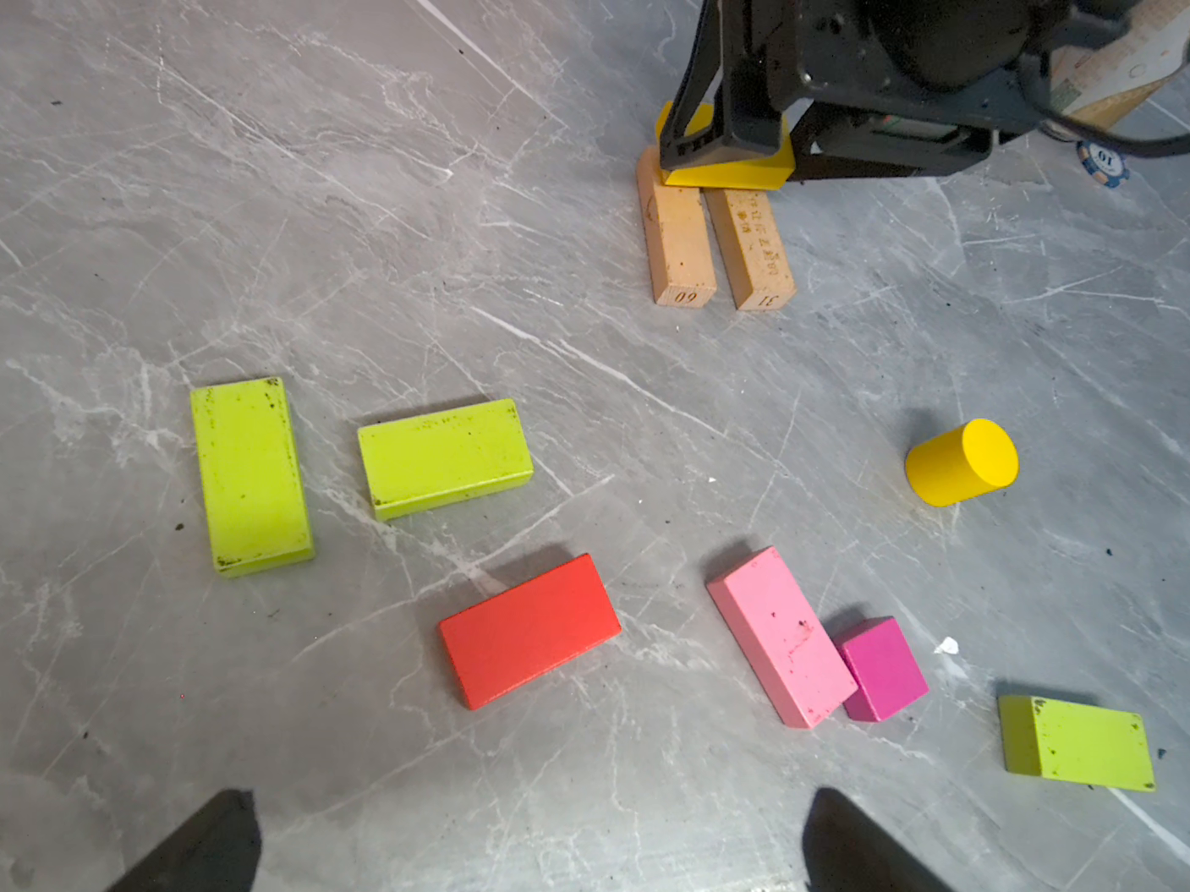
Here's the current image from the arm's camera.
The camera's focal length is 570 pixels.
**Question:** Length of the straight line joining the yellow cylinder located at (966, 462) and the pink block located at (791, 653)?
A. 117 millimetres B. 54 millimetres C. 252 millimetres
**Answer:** A

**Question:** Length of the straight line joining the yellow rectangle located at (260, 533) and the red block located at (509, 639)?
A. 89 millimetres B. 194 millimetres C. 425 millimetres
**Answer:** A

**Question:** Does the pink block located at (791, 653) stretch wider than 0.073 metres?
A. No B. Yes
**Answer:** A

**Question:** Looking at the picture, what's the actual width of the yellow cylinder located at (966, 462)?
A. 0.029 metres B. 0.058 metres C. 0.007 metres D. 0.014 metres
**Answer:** A

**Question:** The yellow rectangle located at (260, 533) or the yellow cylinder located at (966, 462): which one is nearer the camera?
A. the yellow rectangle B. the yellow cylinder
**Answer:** A

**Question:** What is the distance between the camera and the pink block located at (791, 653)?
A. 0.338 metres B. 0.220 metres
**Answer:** B

